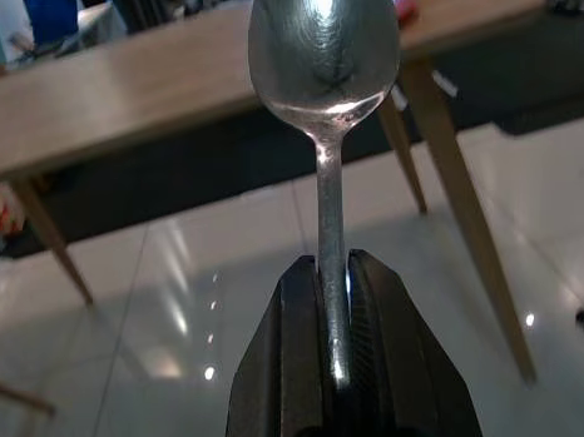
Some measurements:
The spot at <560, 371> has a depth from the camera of 94.7 cm.
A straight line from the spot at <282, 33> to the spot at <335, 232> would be 5.8 cm long.
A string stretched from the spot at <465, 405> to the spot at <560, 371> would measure 101.9 cm.
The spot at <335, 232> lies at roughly 10.3 cm from the camera.
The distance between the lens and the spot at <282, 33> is 12.9 cm.
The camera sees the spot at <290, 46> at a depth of 12.8 cm.
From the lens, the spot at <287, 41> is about 12.8 cm away.
